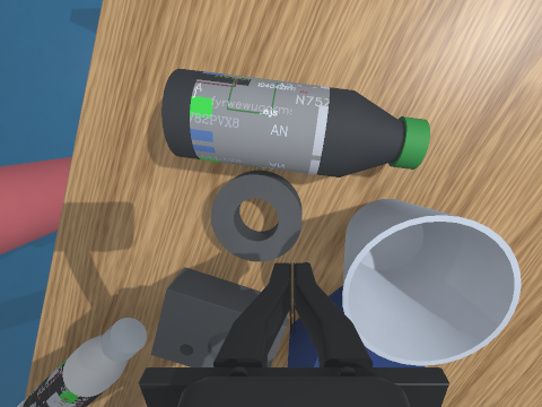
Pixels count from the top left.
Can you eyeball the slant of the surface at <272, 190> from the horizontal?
Roughly 0°

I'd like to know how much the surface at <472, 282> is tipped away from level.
Roughly 80°

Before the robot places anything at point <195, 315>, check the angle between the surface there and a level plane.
Roughly 0°

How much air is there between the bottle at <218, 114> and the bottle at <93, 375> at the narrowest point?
Roughly 0.15 metres

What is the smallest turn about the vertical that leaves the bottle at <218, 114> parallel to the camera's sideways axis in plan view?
Roughly 6°

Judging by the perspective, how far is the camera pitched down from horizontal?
Roughly 73°

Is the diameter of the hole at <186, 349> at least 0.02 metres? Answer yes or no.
No

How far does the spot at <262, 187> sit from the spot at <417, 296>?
Roughly 0.13 metres

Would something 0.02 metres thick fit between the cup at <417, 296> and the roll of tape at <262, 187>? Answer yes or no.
Yes

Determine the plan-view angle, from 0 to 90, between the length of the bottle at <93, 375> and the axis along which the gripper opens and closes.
Roughly 43°

